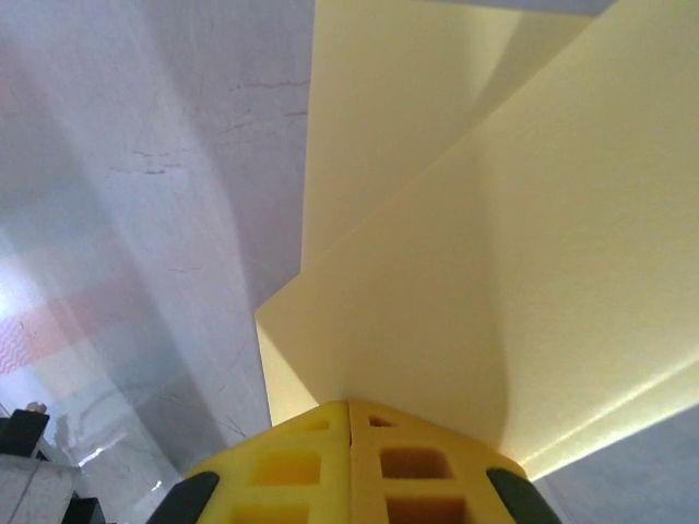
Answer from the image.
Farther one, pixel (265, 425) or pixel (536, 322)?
pixel (265, 425)
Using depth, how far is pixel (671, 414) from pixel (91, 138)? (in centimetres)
14.2
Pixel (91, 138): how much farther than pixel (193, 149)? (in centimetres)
2.7
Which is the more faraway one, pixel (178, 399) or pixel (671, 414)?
pixel (178, 399)
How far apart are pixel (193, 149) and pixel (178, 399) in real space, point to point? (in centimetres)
9.7
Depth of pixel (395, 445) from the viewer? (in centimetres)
7.1
